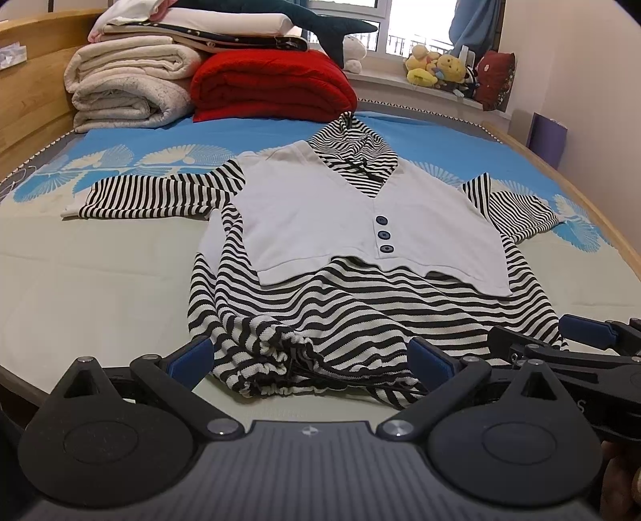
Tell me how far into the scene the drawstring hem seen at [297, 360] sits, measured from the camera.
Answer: approx. 9.4 inches
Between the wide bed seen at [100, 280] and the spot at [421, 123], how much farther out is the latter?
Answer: approx. 29.9 inches
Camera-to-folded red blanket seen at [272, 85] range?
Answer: approx. 33.2 inches
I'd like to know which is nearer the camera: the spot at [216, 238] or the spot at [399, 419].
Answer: the spot at [399, 419]
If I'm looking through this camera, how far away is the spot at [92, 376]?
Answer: approx. 2.7 inches
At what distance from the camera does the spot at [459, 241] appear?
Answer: approx. 18.1 inches
